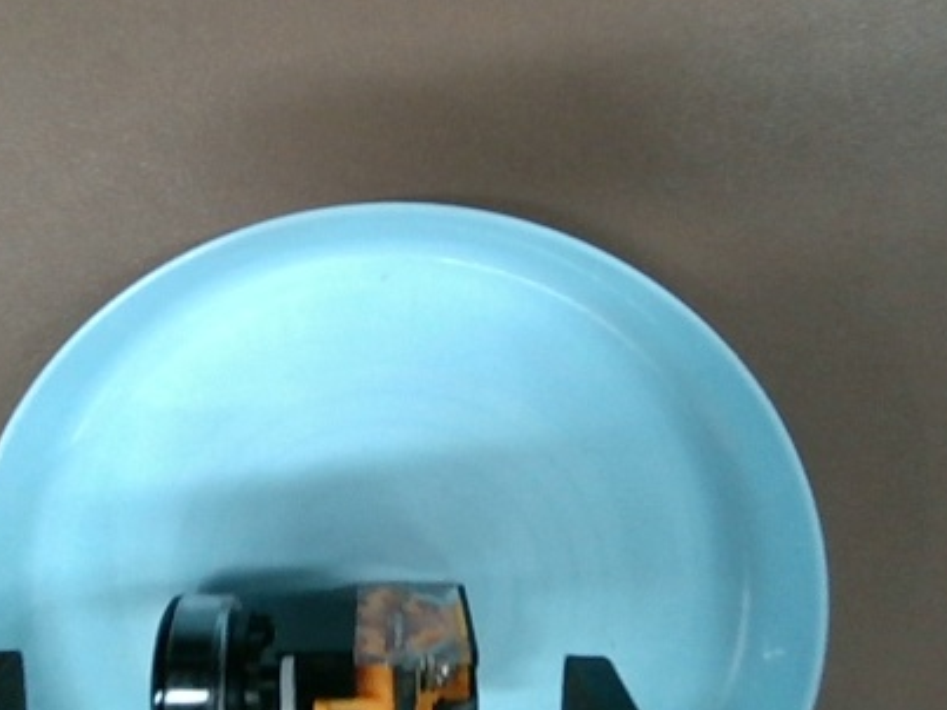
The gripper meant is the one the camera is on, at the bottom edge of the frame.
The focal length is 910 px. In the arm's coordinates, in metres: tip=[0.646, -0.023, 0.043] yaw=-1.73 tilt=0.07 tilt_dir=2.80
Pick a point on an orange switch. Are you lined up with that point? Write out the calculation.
Orange switch: pixel (323, 692)
Spot straight below the gripper: (300, 656)
Offset right in the picture ≈ 0.004 m
Offset up in the picture ≈ -0.007 m
Picture right, in the arm's axes = (cos(yaw), sin(yaw)) = (cos(-1.73), sin(-1.73)) = (-0.159, -0.987)
Picture up, in the arm's axes = (-sin(yaw), cos(yaw)) = (0.987, -0.159)
Move = offset right × picture right + offset up × picture up = 0.004 × (-0.159, -0.987) + (-0.007) × (0.987, -0.159) = (-0.008, -0.003) m
Goal = tip + move = (0.646, -0.023) + (-0.008, -0.003) = (0.638, -0.026) m
Length of the move = √((-0.008)² + (-0.003)²) = 0.009 m
Lined up (within 0.02 m)? 0.009 < 0.02, so yes
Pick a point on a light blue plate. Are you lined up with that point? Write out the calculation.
Light blue plate: pixel (391, 377)
Spot straight below the gripper: (300, 656)
Offset right in the picture ≈ 0.020 m
Offset up in the picture ≈ 0.052 m
Picture right, in the arm's axes = (cos(yaw), sin(yaw)) = (cos(-1.73), sin(-1.73)) = (-0.159, -0.987)
Picture up, in the arm's axes = (-sin(yaw), cos(yaw)) = (0.987, -0.159)
Move = offset right × picture right + offset up × picture up = 0.020 × (-0.159, -0.987) + 0.052 × (0.987, -0.159) = (0.048, -0.028) m
Goal = tip + move = (0.646, -0.023) + (0.048, -0.028) = (0.694, -0.051) m
Length of the move = √(0.048² + (-0.028)²) = 0.056 m
Lined up (within 0.02 m)? 0.056 ≥ 0.02, so no
